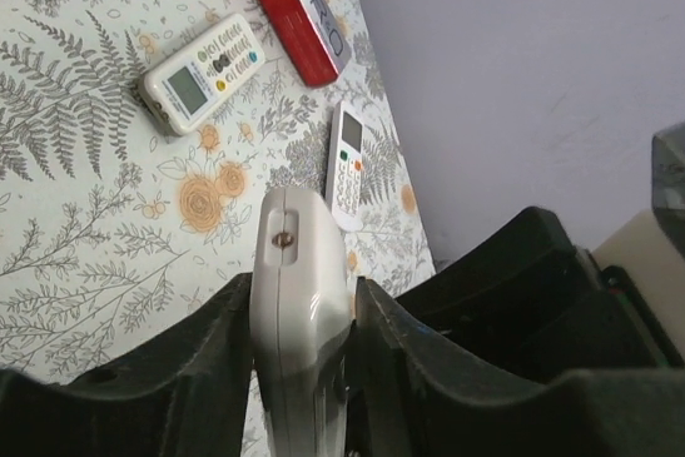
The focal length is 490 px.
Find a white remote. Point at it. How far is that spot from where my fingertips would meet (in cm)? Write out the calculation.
Where the fingertips would meet: at (306, 288), depth ≈ 14.9 cm
White remote: at (183, 92), depth ≈ 34.7 cm
Forward = object depth − fingertip depth = 34.7 − 14.9 = 19.8 cm
Right of the fingertips ≈ -8.9 cm
Down from the fingertips ≈ -11.5 cm
Distance = √(forward² + right² + down²) = √(19.8² + (-8.9)² + (-11.5)²) = 24.6 cm
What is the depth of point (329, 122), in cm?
53.7
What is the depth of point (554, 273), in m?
0.166
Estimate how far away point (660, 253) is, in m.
0.145
